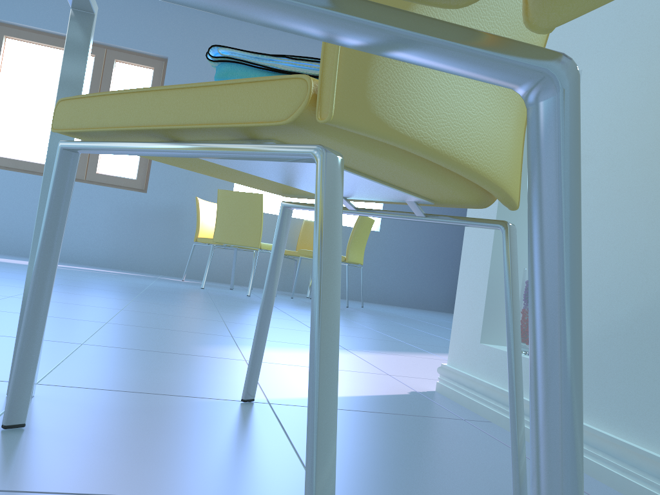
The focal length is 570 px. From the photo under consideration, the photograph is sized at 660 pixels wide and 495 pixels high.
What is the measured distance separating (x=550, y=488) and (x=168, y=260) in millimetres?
5213

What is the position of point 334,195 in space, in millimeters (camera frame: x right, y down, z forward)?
(3, -37, 405)

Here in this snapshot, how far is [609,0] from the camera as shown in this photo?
0.20m

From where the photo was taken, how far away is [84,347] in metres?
1.19

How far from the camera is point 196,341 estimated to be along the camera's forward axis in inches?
59.1

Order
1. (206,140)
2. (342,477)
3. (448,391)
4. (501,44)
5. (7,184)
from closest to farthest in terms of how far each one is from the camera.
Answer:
1. (501,44)
2. (206,140)
3. (342,477)
4. (448,391)
5. (7,184)

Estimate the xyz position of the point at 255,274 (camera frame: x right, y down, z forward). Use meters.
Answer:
(-0.70, 0.26, 5.38)

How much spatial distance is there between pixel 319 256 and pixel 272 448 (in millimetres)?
403

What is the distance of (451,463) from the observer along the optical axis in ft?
2.47

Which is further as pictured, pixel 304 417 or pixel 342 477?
pixel 304 417

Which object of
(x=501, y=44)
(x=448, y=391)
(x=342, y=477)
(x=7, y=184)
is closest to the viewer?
(x=501, y=44)

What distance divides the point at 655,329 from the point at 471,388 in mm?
450

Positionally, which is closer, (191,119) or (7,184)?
(191,119)

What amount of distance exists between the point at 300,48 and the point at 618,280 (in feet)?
16.9

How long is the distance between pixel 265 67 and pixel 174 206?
484 cm

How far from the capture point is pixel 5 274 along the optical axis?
2758 mm

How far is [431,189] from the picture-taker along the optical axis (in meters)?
0.63

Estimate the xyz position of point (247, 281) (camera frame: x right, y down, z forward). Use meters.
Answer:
(-0.77, 0.32, 5.37)

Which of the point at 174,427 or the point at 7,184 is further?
the point at 7,184

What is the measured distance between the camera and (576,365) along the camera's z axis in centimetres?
21

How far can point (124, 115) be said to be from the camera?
22.1 inches

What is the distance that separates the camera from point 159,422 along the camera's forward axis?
0.75 metres

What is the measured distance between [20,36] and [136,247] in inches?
81.6
